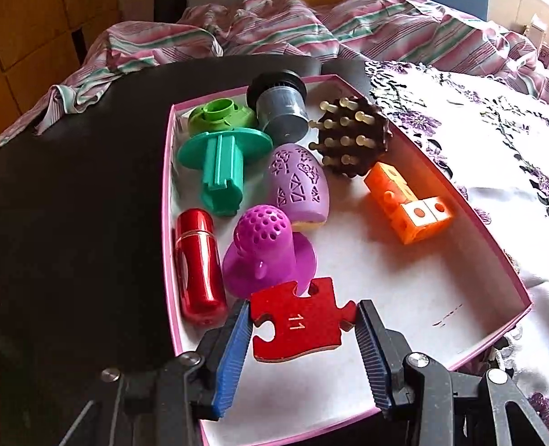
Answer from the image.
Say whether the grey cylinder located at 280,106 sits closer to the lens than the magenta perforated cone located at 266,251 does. Nope.
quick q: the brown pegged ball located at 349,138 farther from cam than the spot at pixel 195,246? Yep.
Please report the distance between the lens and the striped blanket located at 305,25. 54cm.
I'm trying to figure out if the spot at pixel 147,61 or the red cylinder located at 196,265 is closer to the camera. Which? The red cylinder located at 196,265.
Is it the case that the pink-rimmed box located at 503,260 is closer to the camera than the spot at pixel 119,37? Yep.
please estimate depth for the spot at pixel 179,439 5cm.
